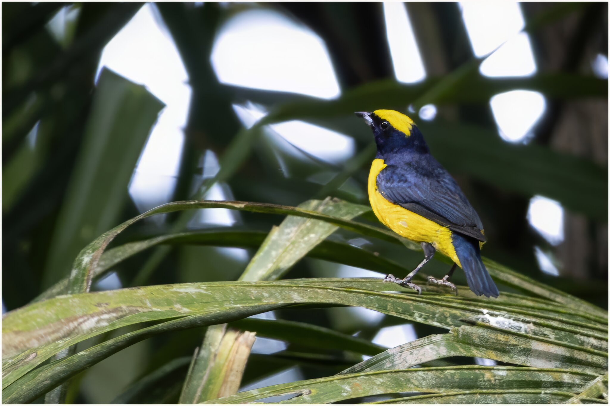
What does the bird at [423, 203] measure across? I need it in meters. 0.037
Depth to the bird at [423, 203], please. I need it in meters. 0.312
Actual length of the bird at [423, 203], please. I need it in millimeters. 95
